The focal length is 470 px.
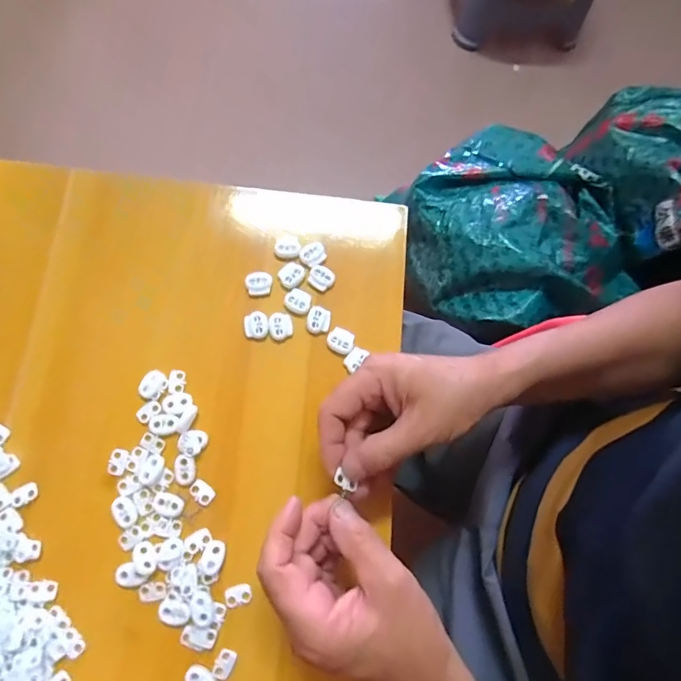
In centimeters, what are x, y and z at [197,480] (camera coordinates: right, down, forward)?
(-10.8, 10.6, 35.3)

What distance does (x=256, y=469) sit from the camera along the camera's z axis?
363mm

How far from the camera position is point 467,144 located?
74.4cm

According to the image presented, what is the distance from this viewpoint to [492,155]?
0.724 m

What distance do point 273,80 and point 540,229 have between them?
3.415 feet

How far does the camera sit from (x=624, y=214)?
74.3cm

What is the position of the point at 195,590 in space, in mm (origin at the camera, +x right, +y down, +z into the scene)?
(-103, 177, 331)

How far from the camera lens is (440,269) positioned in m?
0.703

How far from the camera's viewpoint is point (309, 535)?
29.8 centimetres

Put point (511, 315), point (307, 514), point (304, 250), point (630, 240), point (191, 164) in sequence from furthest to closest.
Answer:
point (191, 164), point (630, 240), point (511, 315), point (304, 250), point (307, 514)

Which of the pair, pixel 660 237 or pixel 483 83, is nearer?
pixel 660 237

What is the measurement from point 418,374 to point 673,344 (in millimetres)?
186

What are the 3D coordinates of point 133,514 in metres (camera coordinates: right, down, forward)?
(-0.152, 0.128, 0.343)

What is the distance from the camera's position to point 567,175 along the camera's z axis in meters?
0.727

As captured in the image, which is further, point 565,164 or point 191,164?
point 191,164

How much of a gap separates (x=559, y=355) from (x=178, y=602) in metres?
0.320

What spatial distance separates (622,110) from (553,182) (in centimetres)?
19.8

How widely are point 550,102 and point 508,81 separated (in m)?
0.176

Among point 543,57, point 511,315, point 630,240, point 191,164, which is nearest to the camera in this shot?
point 511,315

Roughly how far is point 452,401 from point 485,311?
0.411m

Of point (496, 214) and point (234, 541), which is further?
point (496, 214)

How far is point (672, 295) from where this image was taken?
1.164ft

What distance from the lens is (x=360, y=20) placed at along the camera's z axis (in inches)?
44.79
